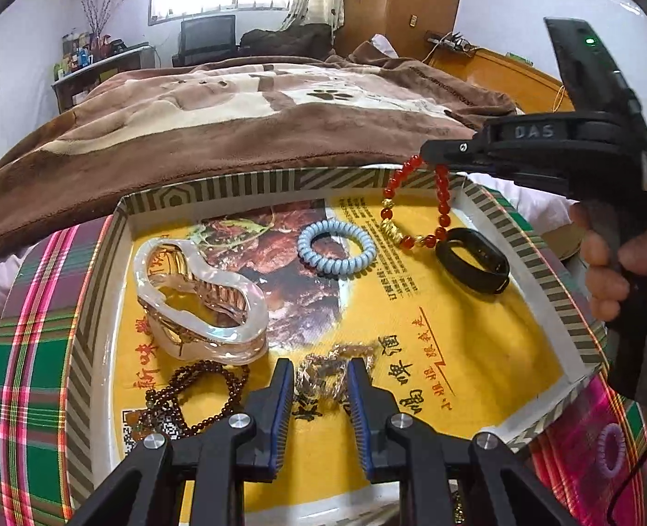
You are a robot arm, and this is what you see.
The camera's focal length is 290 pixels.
what depth is the shallow cardboard tray at (251, 184) at

21.9 cm

camera to the brown paw-print blanket at (242, 103) distance pls

58.5 cm

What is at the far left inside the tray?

A clear and brown hair claw clip

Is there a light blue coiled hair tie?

Yes, a light blue coiled hair tie is in view.

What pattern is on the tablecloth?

The tablecloth has a plaid pattern.

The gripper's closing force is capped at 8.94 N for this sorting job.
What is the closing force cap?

8.94 N

How far does the spot at pixel (465, 489) lie from the point of view of this shot?

5.3 cm

How far is the spot at pixel (179, 474) from where the picture was taken?

5.8 cm

